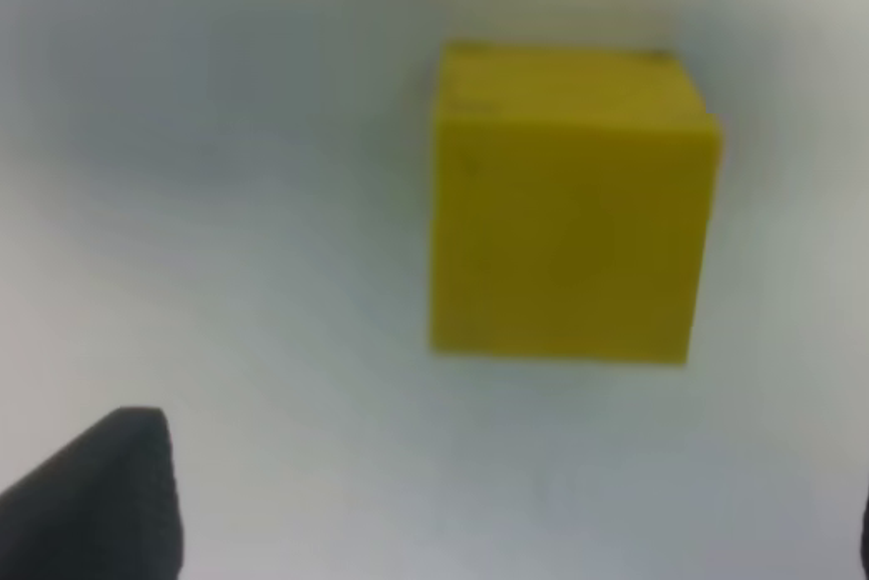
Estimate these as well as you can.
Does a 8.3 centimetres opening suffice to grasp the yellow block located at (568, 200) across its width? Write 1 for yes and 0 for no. 1
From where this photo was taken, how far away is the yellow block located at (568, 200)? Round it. 0.14 metres
